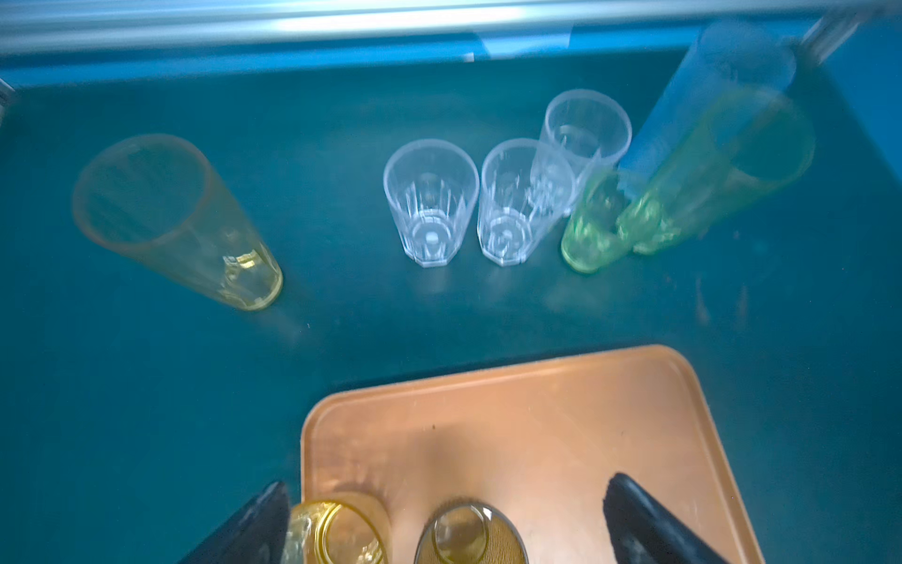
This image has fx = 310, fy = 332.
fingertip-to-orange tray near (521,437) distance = 21.9 cm.
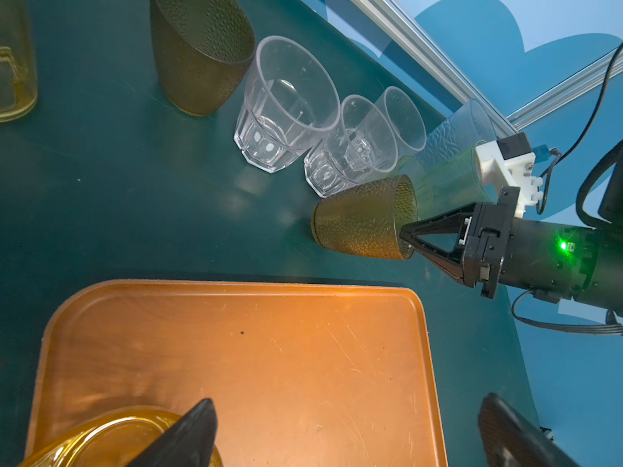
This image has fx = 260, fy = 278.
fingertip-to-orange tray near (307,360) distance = 17.8 cm.
